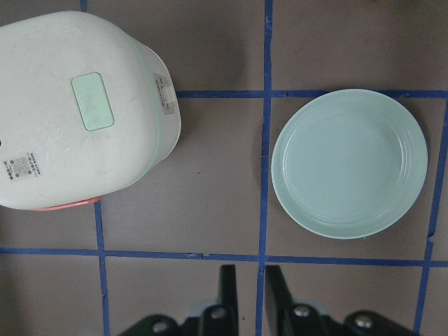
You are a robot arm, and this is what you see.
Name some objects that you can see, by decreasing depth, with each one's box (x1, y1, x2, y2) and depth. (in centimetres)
light green plate: [272, 90, 428, 239], 44.1 cm
white rice cooker: [0, 12, 181, 209], 26.8 cm

